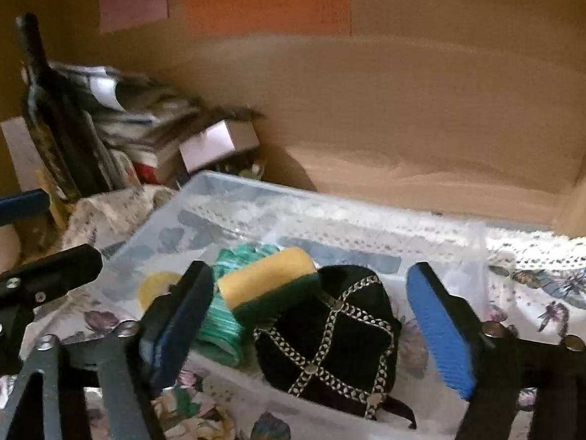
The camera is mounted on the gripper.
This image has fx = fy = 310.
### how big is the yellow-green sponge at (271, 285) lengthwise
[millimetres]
My estimate is 63 millimetres.

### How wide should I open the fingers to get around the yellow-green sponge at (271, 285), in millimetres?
Around 39 millimetres across.

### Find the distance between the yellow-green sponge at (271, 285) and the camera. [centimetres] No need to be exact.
Approximately 19 centimetres.

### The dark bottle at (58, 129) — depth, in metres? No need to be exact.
About 0.25 metres.

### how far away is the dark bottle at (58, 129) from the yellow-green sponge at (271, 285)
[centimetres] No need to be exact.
About 28 centimetres.

